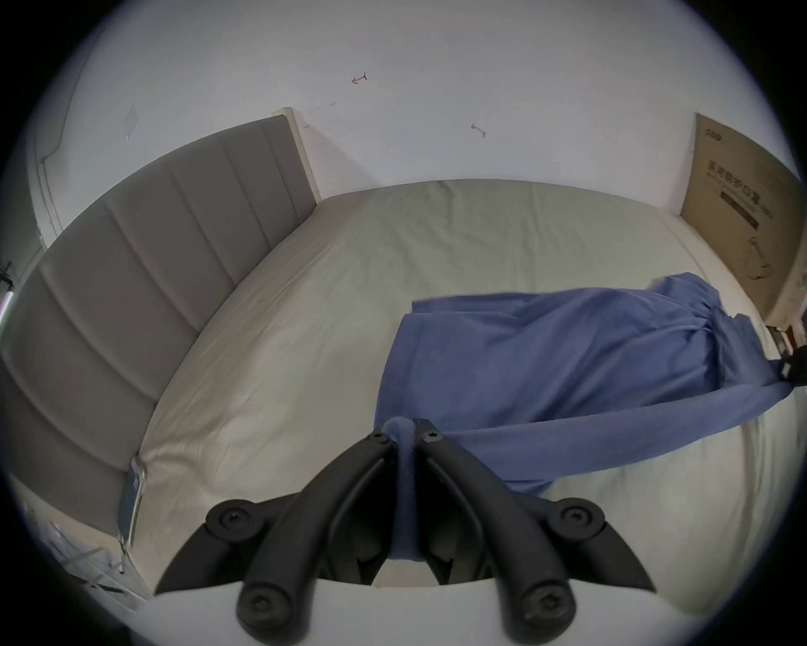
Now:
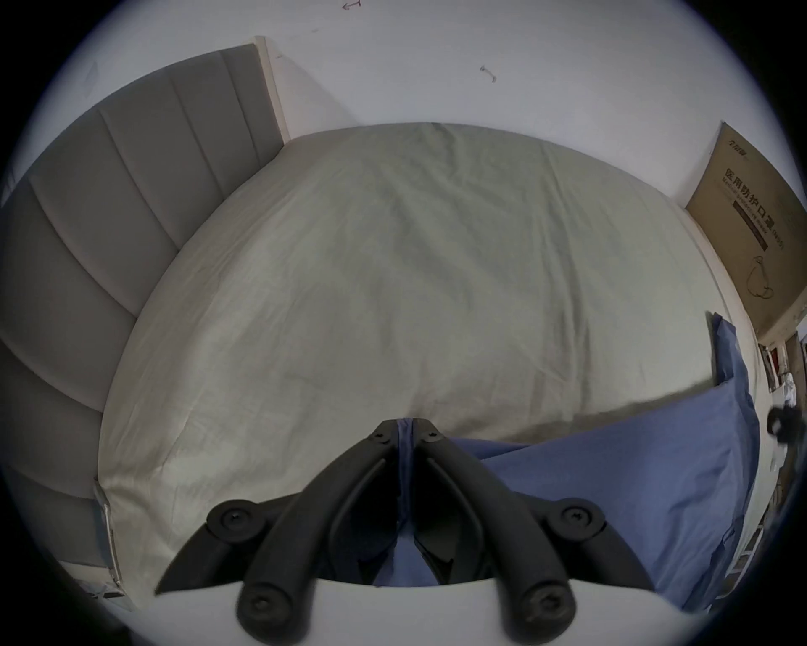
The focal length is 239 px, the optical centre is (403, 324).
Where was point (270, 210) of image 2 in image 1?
[312, 259]
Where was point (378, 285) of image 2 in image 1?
[392, 308]
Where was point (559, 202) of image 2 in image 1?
[534, 237]
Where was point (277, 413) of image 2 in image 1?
[321, 386]
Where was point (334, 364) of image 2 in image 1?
[362, 355]
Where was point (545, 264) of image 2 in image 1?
[513, 285]
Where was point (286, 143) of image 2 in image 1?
[318, 203]
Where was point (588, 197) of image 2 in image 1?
[564, 227]
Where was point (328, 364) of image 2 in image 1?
[358, 355]
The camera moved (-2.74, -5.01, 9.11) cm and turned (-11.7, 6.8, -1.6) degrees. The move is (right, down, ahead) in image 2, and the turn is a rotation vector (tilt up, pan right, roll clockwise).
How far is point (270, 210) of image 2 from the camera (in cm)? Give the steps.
Same point in image 1: (312, 259)
Lens distortion: too large to triangulate
Depth ~ 29.6 cm
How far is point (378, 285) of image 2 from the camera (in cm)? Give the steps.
Same point in image 1: (392, 308)
Lens distortion: small
Without the rotation = (392, 308) rotated by (11.7, -6.8, 1.6) degrees = (363, 256)
Parallax in y = 256 - 285 = -29 px
Pixels from centre = 256 - 324 = -68 px
Depth = (focal length * move down - pixels from centre * move ahead) / parallax = (239 * (-5.01) - (-68) * 9.11) / (-29) = (-1197.39 - (-619.48)) / (-29) = -577.91 / (-29) = 19.9 cm
